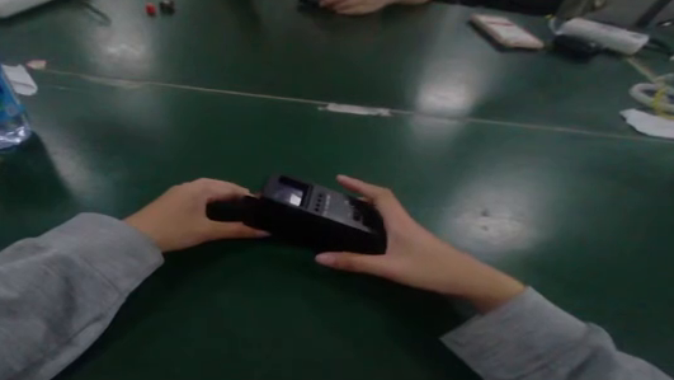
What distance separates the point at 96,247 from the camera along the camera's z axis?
233 millimetres

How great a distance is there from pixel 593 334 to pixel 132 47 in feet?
2.984

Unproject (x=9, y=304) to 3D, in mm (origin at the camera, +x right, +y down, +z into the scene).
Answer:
(-189, 83, 187)

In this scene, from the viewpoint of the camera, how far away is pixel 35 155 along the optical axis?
39.9 cm

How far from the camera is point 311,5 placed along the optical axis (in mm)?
892

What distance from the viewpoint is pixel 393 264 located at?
28.7 centimetres

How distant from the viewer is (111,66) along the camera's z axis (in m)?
0.773

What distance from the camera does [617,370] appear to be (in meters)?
0.222

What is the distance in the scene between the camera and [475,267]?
0.934 ft

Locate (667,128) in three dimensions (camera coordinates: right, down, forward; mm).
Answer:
(479, -104, 723)

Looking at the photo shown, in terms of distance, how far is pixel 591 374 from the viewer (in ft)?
0.728

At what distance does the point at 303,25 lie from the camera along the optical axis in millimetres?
1027

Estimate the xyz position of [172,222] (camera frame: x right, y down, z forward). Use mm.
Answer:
(-123, 30, 282)
